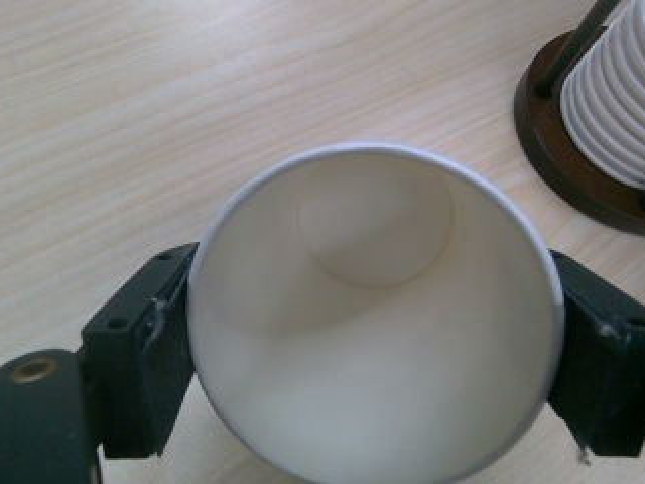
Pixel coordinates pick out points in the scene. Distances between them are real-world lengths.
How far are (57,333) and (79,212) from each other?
46 millimetres

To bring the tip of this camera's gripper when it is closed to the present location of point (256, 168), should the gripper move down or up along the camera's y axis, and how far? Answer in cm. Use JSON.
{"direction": "up", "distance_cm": 3.7}

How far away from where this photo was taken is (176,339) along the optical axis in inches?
2.99

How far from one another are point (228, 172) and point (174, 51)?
0.227 ft

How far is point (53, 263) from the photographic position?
0.16 meters

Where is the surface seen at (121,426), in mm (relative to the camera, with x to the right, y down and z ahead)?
(-32, 29, 67)

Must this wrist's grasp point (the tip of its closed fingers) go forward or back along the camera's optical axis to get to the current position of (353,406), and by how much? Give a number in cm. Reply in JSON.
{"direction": "back", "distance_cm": 2.3}

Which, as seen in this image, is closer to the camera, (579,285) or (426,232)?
(579,285)

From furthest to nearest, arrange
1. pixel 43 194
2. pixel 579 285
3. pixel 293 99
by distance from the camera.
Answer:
pixel 293 99
pixel 43 194
pixel 579 285

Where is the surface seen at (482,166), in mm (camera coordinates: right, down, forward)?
(69, -33, 189)

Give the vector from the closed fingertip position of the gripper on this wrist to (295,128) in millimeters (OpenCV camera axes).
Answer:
(-19, -55, 74)

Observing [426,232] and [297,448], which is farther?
[426,232]

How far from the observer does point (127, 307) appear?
0.227ft

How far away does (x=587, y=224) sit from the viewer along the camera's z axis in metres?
0.18

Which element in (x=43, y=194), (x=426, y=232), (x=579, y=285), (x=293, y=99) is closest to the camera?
(x=579, y=285)

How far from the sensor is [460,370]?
89 mm

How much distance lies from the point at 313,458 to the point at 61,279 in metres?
0.12

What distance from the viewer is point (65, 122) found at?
178mm

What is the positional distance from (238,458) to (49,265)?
0.316 ft

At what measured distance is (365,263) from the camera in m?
0.12

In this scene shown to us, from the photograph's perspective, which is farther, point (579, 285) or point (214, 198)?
point (214, 198)

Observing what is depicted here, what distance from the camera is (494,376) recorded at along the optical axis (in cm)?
8.3

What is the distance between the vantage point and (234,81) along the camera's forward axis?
0.19m

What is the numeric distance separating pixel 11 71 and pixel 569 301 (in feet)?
0.74

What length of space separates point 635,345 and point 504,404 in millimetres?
25

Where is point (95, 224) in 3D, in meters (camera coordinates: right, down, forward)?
(-0.086, -0.007, 0.163)

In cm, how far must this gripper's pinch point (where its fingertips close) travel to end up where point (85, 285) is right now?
10.2
